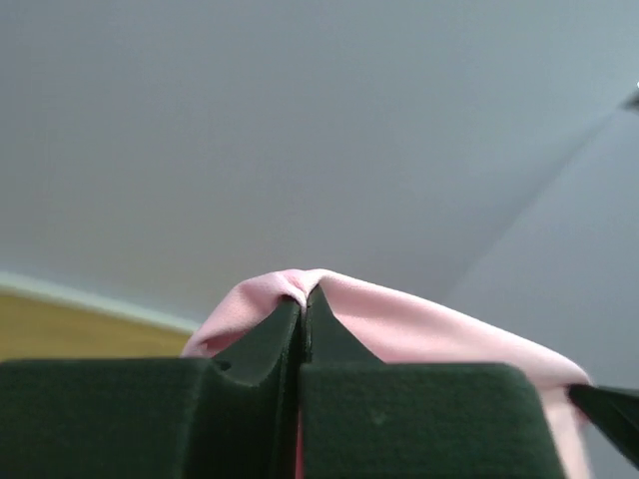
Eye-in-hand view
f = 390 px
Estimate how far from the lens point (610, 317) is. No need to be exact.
79 cm.
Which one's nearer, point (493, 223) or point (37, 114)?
Point (37, 114).
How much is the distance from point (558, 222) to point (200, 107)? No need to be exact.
83 cm.
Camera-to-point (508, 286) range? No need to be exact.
96 cm.
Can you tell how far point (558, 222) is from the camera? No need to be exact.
92 cm.
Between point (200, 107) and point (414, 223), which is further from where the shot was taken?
Point (414, 223).
